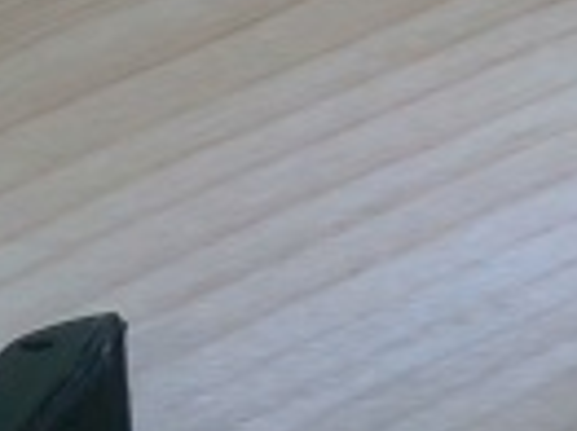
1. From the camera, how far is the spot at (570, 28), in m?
I'd estimate 0.150 m.
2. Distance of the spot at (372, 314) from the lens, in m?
Close to 0.122 m.
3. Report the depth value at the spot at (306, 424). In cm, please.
Approximately 11.4 cm.
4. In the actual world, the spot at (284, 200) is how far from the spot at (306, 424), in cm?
Roughly 3.3 cm in a straight line.
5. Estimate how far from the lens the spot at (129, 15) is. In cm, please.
I'd say 15.0 cm.
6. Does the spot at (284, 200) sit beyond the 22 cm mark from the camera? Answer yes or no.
no
